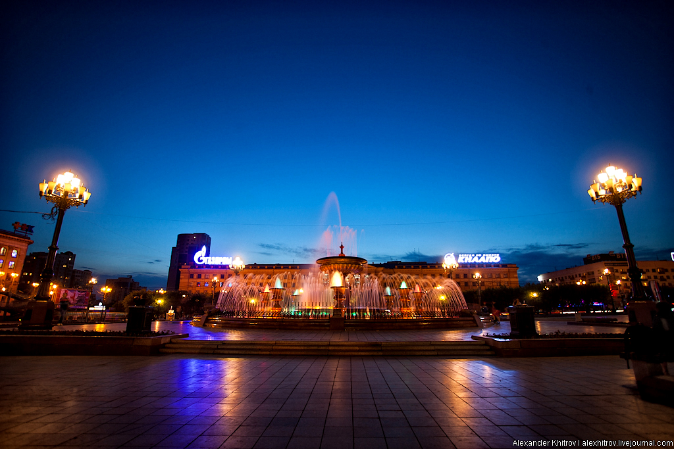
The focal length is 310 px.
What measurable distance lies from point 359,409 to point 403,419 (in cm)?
90

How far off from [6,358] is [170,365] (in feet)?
22.0

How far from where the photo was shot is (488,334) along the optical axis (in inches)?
613

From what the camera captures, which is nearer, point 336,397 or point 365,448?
point 365,448

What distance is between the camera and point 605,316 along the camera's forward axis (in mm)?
34750

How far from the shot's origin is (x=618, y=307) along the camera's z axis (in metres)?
71.4

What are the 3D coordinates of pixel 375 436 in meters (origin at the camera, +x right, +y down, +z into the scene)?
(0.57, 3.14, 4.54)

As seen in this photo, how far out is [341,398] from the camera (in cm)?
640

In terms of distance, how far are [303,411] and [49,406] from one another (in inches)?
191

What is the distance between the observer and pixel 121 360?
35.5ft

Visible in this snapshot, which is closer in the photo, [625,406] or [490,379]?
[625,406]

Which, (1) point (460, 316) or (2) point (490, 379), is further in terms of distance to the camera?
(1) point (460, 316)

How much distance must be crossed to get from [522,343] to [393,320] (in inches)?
334

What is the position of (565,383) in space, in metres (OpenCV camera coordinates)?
(5.49, 3.82, 7.36)

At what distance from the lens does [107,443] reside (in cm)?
430

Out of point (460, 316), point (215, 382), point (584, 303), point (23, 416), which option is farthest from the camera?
point (584, 303)

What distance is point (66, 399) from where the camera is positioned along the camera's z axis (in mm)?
6293

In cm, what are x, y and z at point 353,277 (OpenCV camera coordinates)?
(162, 515, 2966)

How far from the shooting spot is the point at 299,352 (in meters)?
12.0

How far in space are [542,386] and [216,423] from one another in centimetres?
713

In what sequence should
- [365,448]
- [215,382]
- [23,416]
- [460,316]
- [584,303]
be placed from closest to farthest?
[365,448] < [23,416] < [215,382] < [460,316] < [584,303]

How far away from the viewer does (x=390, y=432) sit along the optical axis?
4676 mm

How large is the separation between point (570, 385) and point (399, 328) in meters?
11.8
